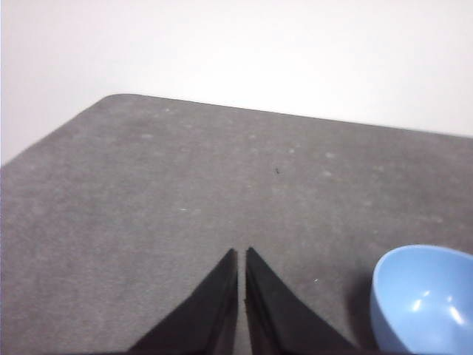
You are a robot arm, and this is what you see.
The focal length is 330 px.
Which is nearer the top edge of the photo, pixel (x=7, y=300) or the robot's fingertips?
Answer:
The robot's fingertips.
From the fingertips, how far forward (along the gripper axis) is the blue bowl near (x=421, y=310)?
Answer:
Around 11.6 cm.
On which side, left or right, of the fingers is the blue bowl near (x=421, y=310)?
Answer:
Right.
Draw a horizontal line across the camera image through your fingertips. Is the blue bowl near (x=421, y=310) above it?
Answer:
No.
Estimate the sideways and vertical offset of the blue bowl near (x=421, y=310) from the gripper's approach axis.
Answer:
14.6 cm to the right, 12.8 cm down.
